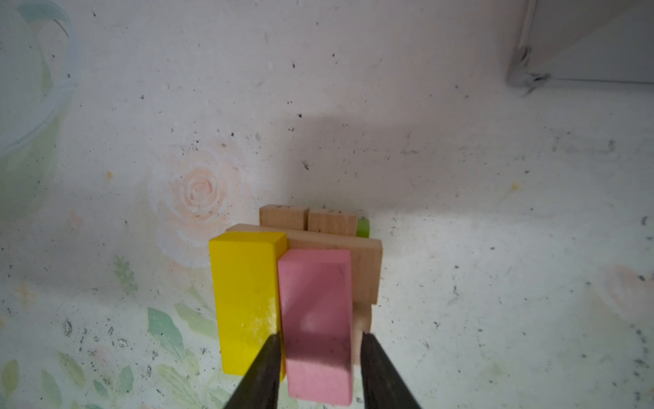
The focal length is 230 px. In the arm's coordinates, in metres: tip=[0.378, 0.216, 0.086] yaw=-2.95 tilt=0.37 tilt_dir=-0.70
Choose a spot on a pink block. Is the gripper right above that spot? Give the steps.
Pink block: pixel (315, 300)
Spot straight below the gripper: (318, 347)
Error right in the image ≈ -0.001 m
Error up in the image ≈ 0.020 m
Image right, in the arm's axes = (cos(yaw), sin(yaw)) = (cos(-2.95), sin(-2.95)) = (-0.982, -0.190)
Image up, in the arm's axes = (-sin(yaw), cos(yaw)) = (0.190, -0.982)
Move = error right * image right + error up * image up = -0.001 * (-0.982, -0.190) + 0.020 * (0.190, -0.982) = (0.005, -0.019) m
New position = tip + move = (0.378, 0.216) + (0.005, -0.019) = (0.383, 0.197) m
Distance to move = sqrt(0.005^2 + (-0.019)^2) = 0.01965 m
Lined up (within 0.02 m)? 0.01965 < 0.02, so yes
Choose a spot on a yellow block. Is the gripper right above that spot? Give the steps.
Yellow block: pixel (244, 300)
Spot straight below the gripper: (318, 347)
Error right in the image ≈ -0.031 m
Error up in the image ≈ 0.016 m
Image right, in the arm's axes = (cos(yaw), sin(yaw)) = (cos(-2.95), sin(-2.95)) = (-0.982, -0.190)
Image up, in the arm's axes = (-sin(yaw), cos(yaw)) = (0.190, -0.982)
Move = error right * image right + error up * image up = -0.031 * (-0.982, -0.190) + 0.016 * (0.190, -0.982) = (0.033, -0.010) m
New position = tip + move = (0.378, 0.216) + (0.033, -0.010) = (0.411, 0.206) m
Distance to move = sqrt(0.033^2 + (-0.010)^2) = 0.034 m
Lined up (within 0.02 m)? 0.034 >= 0.02, so no
